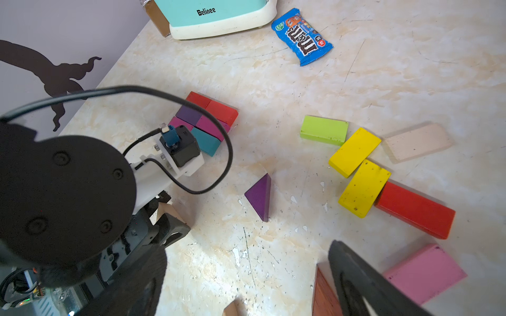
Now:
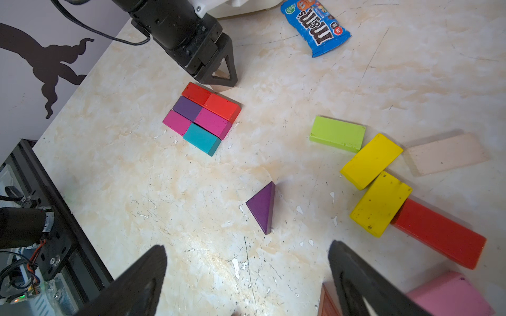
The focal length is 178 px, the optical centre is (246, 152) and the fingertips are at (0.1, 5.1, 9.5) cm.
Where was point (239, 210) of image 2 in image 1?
[238, 203]
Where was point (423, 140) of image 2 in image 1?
[399, 131]
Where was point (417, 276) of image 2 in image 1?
[400, 250]
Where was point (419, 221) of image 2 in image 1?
[399, 201]
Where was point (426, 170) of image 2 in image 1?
[402, 156]
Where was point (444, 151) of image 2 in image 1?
[416, 139]
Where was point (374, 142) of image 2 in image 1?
[356, 135]
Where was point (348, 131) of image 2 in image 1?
[333, 127]
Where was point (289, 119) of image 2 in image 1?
[282, 120]
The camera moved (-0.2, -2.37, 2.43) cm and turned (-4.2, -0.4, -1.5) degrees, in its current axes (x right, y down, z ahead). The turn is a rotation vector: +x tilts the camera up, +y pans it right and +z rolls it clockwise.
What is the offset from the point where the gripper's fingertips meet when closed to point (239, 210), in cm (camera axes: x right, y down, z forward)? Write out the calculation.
Match in image 1: (238, 203)
Lens distortion: small
Corrected for the turn = (238, 203) rotated by (4.2, 0.4, 1.5) degrees = (238, 189)
Shift in y = 189 - 210 = -21 px
Pixels from centre = 189 - 152 = 37 px
Depth = (focal length * move down - pixels from centre * move ahead) / shift = (178 * (-2.37) - 37 * 2.43) / (-21) = (-421.86 - 89.91) / (-21) = -511.77 / (-21) = 24.4 cm
Right of the camera ~ -1.0 cm
Down from the camera ~ 7.5 cm
Offset = (right, down, depth) - fingertips = (-1.0, 7.5, 24.4) - (0.1, 5.1, 9.5) = (-1.1, 2.4, 14.9) cm
Would closing now pinch that exact spot? no
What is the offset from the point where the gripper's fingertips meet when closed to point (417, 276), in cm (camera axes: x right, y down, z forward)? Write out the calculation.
Match in image 1: (400, 250)
Lens distortion: small
Corrected for the turn = (400, 250) rotated by (4.2, 0.4, 1.5) degrees = (394, 238)
Shift in y = 238 - 276 = -38 px
Pixels from centre = 238 - 152 = 86 px
Depth = (focal length * move down - pixels from centre * move ahead) / shift = (178 * (-2.37) - 86 * 2.43) / (-38) = (-421.86 - 208.98) / (-38) = -630.84 / (-38) = 16.6 cm
Right of the camera ~ 16.0 cm
Down from the camera ~ 10.9 cm
Offset = (right, down, depth) - fingertips = (16.0, 10.9, 16.6) - (0.1, 5.1, 9.5) = (15.9, 5.8, 7.1) cm
Would closing now pinch that exact spot? no
